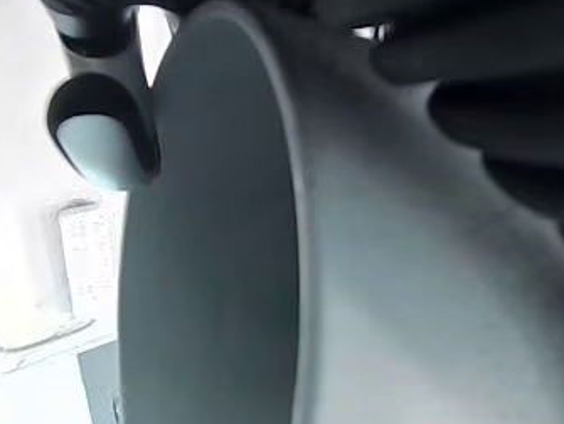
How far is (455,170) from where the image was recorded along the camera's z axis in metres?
0.081

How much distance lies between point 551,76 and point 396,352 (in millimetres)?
41

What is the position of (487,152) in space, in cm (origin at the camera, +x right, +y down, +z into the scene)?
(2.7, -0.8, 6.8)

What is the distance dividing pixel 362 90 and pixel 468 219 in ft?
0.085

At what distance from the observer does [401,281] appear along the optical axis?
0.074 metres

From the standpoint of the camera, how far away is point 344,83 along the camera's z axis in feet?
0.256

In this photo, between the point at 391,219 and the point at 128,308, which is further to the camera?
the point at 128,308

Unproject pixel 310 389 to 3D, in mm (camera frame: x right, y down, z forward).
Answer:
(4, 23, 71)

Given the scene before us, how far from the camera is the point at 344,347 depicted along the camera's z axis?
0.070 m

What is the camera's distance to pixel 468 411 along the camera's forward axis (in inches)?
3.02

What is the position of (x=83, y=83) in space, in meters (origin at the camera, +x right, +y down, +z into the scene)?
(-0.042, -0.027, 0.105)

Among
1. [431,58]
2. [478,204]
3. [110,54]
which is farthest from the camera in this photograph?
[110,54]

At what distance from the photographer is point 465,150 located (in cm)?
8.3

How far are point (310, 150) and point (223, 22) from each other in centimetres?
3.7

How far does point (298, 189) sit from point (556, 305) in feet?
0.148

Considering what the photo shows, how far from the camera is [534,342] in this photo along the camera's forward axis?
80mm

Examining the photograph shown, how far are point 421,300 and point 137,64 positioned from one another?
8.1 centimetres

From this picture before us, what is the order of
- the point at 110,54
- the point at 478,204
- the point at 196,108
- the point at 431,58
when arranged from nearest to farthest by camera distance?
1. the point at 431,58
2. the point at 478,204
3. the point at 110,54
4. the point at 196,108

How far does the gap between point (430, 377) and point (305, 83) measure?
4.5 centimetres

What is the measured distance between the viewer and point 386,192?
0.248ft

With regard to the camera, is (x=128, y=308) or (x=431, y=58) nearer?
(x=431, y=58)

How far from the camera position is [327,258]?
0.071 meters

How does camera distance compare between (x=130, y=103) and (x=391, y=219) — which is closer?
(x=391, y=219)
